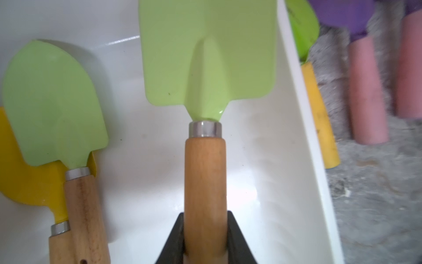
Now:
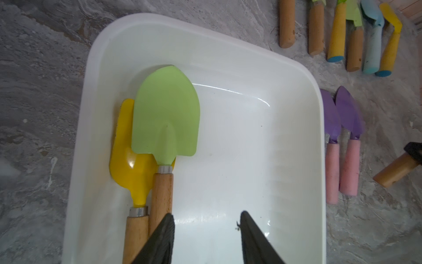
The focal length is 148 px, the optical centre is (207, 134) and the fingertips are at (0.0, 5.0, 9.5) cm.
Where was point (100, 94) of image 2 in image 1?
out of view
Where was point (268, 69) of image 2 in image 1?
out of view
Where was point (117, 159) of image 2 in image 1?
[13, 178]
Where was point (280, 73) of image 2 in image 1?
out of view
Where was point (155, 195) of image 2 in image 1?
[68, 207]
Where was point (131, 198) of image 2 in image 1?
[53, 214]
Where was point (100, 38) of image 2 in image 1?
out of view
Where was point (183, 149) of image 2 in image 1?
[94, 143]
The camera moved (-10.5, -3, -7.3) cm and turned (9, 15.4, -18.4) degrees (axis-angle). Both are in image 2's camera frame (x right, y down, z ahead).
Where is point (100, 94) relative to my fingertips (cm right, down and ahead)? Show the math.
Match in image 1: out of view, so can't triangulate
Depth ≈ 10.8 cm
Right of the camera = (x - centre x) × depth / focal length = (100 - 207) × 10.8 / 148 = -7.8 cm
Down from the camera = (y - centre y) × depth / focal length = (94 - 134) × 10.8 / 148 = -2.9 cm
From the fingertips = (right, down, depth) - fingertips = (-7.8, -2.9, 10.8) - (0.0, 5.0, 9.5) = (-7.8, -7.9, 1.3) cm
Would the fingertips close on that exact spot? no
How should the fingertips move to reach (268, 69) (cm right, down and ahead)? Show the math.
Match in image 1: out of view, so can't triangulate
Depth ≈ 17.6 cm
Right of the camera ≈ 7.3 cm
Down from the camera ≈ -7.3 cm
From the fingertips = (right, down, depth) - fingertips = (7.3, -7.3, 17.6) - (0.0, 5.0, 9.5) = (7.3, -12.3, 8.1) cm
Would the fingertips close on that exact spot? no
